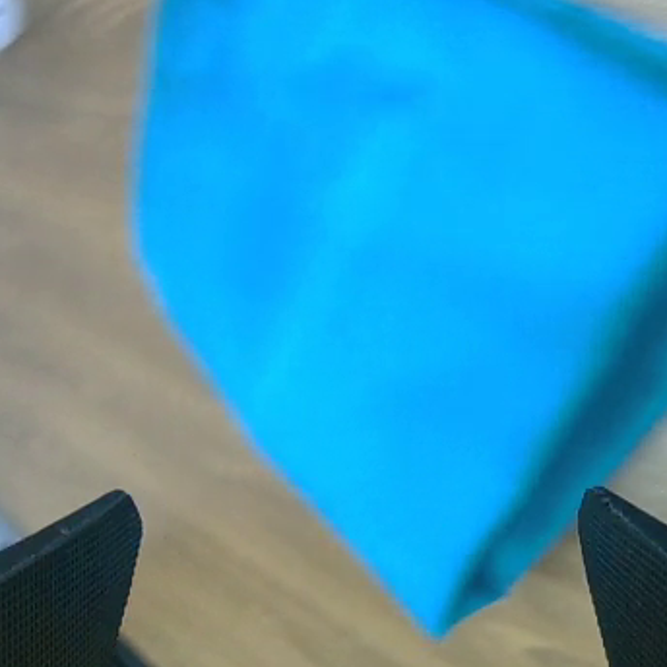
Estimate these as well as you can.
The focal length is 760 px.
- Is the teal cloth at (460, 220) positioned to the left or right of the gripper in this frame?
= right
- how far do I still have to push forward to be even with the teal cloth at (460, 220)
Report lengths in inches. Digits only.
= 4.6
